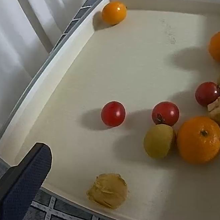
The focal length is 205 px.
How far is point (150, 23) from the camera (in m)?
0.280
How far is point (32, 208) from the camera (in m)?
0.144
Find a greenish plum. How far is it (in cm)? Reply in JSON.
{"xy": [159, 141], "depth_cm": 14.8}
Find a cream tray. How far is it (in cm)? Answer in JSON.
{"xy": [78, 32], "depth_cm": 25.8}
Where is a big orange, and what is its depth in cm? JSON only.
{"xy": [199, 140], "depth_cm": 13.6}
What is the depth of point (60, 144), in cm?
18.2
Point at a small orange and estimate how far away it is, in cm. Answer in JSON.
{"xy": [114, 12], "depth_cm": 27.4}
